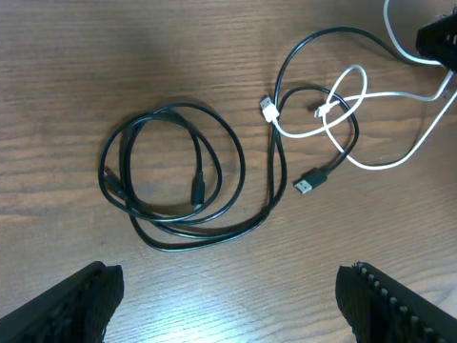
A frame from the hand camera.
Input: In a straight line, how far is the small plug located at [312, 179] from the fingertips? Give it in mm. No need to be exact. Number only.
Output: 241
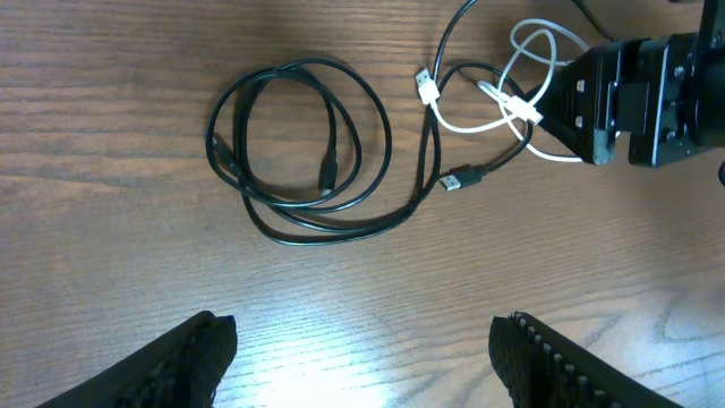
Input: In a straight line, how far is the small plug located at [465, 176] from the fingertips? Give it in mm. No need to be exact. Number only.
Output: 230
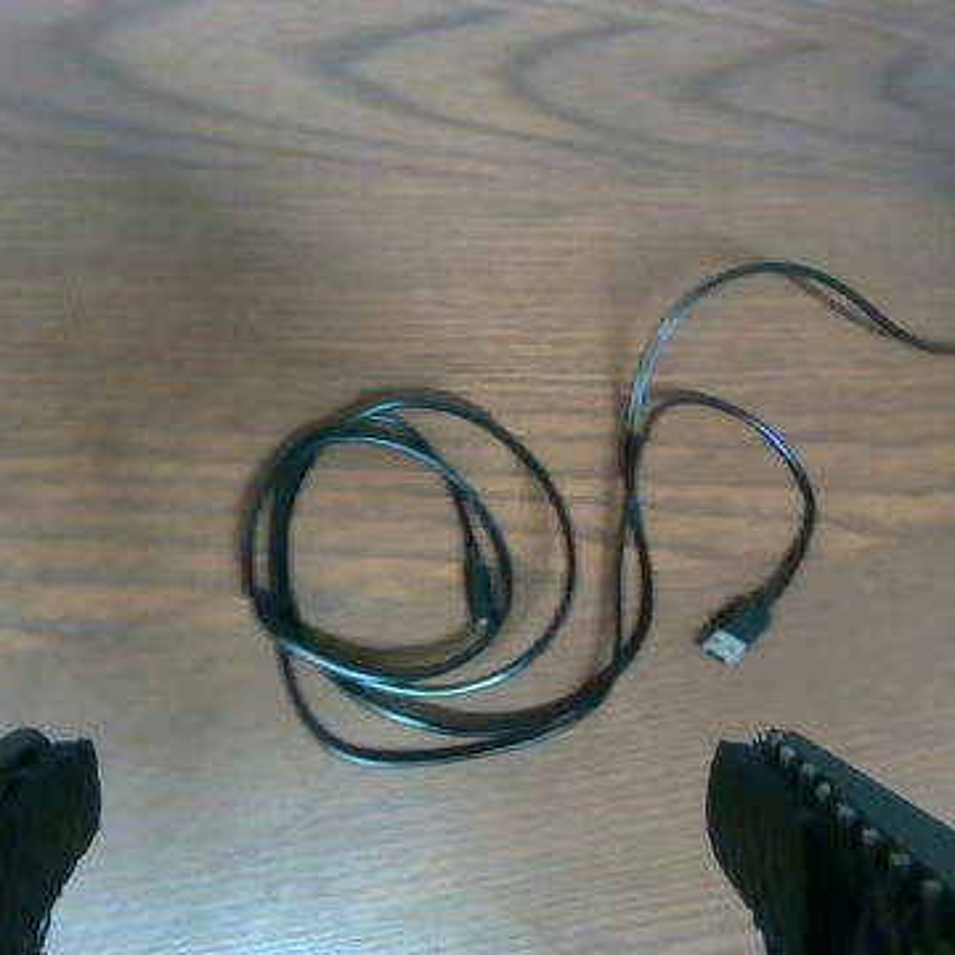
Input: In a straight line, how far is the small plug located at [741, 619] from the fingertips? Give it in mm. No need to be exact. Number only.
Output: 308
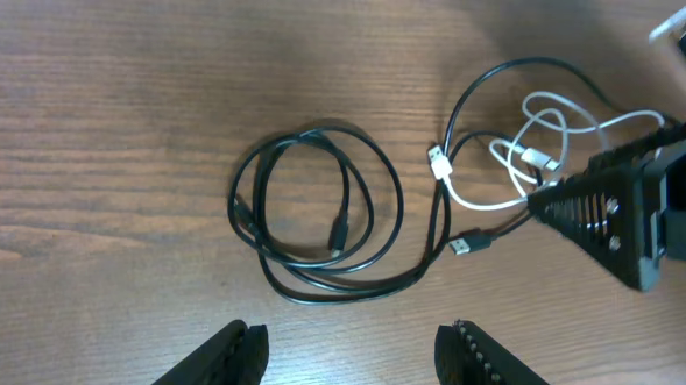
Input: In a straight line, how far is the small plug located at [339, 233] from the fingertips? Give it in mm. No need to be exact. Number only.
Output: 196
